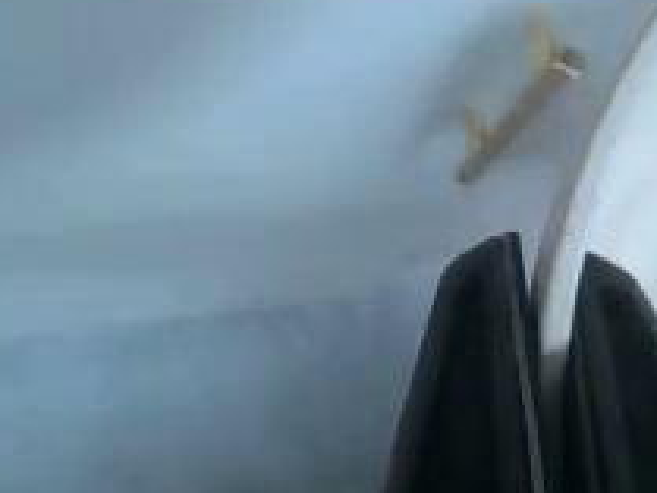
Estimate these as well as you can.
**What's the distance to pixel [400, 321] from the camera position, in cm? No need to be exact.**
Around 103 centimetres.

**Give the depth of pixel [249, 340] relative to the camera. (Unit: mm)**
Around 1002 millimetres.

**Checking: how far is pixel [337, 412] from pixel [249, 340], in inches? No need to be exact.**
Around 4 inches.

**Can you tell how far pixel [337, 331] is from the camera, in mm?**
Around 1015 millimetres.

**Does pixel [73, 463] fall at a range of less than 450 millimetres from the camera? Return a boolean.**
False

